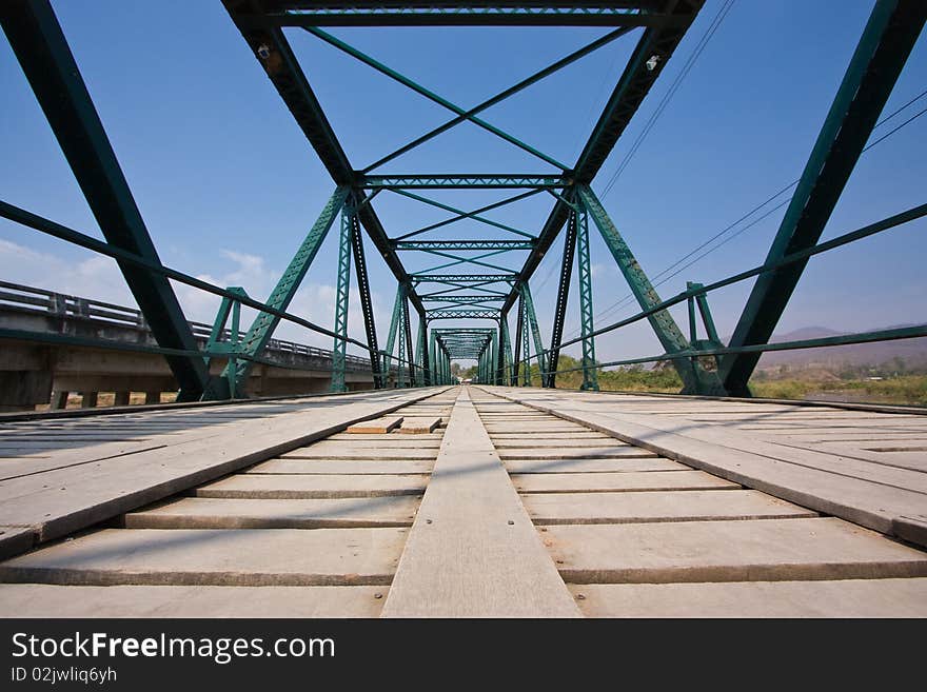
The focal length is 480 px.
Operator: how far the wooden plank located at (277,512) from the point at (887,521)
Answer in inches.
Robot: 54.2 inches.
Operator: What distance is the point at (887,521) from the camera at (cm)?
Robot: 104.7 centimeters.
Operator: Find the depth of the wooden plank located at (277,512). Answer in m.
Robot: 1.157 meters.
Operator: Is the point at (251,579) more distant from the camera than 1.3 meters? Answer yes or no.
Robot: No.
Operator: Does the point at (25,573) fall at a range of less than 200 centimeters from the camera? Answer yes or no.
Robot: Yes.
